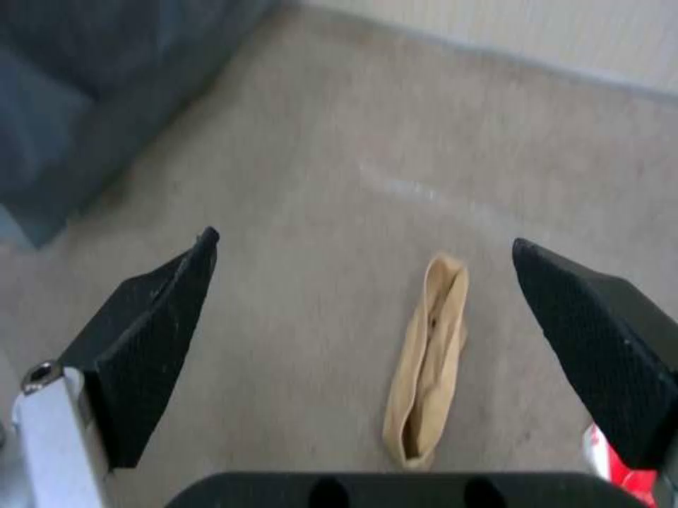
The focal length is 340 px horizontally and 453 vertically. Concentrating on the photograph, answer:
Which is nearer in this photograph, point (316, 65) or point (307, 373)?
point (307, 373)

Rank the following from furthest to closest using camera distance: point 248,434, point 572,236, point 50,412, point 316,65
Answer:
point 316,65
point 572,236
point 248,434
point 50,412

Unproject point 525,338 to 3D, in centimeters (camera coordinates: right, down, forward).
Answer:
(21.1, 7.0, 39.2)

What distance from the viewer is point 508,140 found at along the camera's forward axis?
0.572 metres

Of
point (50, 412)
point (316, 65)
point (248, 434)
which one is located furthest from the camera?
point (316, 65)

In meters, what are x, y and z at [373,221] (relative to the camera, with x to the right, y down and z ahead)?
(0.045, -0.036, 0.481)

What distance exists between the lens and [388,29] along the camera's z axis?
30.23 inches

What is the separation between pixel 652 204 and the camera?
0.499 meters

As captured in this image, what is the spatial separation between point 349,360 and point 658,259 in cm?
42.0

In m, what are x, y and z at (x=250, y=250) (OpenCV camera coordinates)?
(-0.119, -0.006, 0.455)

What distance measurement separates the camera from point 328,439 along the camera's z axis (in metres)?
0.338

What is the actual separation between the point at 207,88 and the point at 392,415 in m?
0.564

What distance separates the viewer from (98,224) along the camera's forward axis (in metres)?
0.481

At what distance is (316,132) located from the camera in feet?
1.903

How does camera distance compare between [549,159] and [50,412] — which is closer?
[50,412]

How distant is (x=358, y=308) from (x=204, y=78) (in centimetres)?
49.2

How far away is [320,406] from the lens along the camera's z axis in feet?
1.164

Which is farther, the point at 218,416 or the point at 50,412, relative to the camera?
the point at 218,416

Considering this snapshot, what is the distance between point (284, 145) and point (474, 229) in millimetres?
308

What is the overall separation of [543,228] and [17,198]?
0.704 metres

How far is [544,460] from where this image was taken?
32.9 cm

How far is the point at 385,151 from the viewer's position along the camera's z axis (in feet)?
1.828

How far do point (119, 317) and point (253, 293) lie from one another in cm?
34.5
